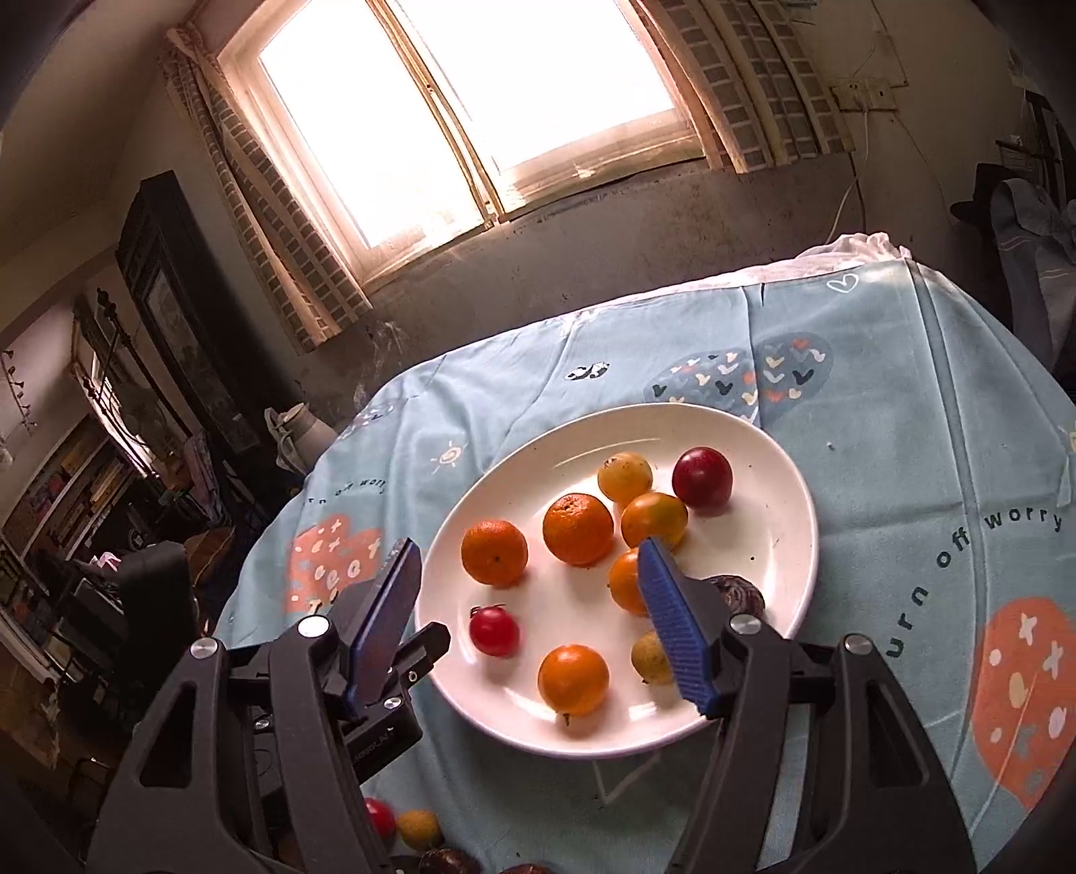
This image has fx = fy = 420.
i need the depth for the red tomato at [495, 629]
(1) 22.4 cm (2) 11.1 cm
(1)

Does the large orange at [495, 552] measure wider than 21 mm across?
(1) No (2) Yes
(2)

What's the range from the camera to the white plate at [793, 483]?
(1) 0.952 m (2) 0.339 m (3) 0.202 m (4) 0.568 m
(3)

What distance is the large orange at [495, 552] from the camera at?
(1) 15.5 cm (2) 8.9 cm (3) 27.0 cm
(3)

